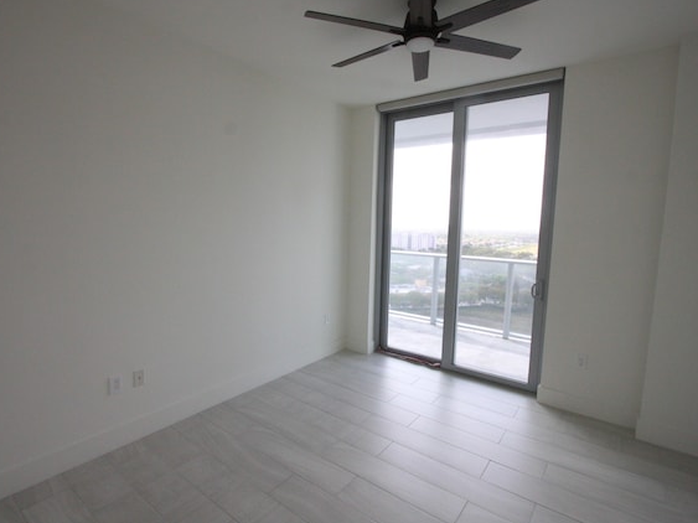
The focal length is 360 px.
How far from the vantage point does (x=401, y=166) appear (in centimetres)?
390

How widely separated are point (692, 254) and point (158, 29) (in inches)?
143

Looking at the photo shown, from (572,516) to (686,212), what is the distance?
1.93 meters

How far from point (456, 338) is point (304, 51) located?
2.82 meters

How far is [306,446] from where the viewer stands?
7.65ft

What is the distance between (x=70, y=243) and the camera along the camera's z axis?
6.43ft

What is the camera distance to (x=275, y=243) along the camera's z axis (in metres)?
3.21

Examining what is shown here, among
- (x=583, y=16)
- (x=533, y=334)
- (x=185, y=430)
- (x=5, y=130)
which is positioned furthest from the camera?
(x=533, y=334)

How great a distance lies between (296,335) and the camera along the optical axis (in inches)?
139

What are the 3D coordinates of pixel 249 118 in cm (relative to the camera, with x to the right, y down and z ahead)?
(-78, -113, 285)

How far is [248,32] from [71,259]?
171 cm

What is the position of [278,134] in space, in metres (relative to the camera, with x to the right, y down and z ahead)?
(-0.61, -1.09, 3.11)

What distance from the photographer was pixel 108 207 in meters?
2.10

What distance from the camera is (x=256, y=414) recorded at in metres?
2.69

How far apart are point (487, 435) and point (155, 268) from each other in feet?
8.25

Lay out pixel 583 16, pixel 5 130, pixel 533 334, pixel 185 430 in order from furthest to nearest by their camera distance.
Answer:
pixel 533 334 → pixel 185 430 → pixel 583 16 → pixel 5 130

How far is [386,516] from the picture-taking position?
5.90ft

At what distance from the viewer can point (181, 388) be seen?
2.58m

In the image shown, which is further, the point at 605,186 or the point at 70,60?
the point at 605,186

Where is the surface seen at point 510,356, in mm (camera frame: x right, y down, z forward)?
(1704, 1004, 3897)

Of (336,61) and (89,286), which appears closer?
(89,286)

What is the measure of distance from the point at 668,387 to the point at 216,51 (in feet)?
12.6

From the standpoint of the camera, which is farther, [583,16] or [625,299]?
[625,299]
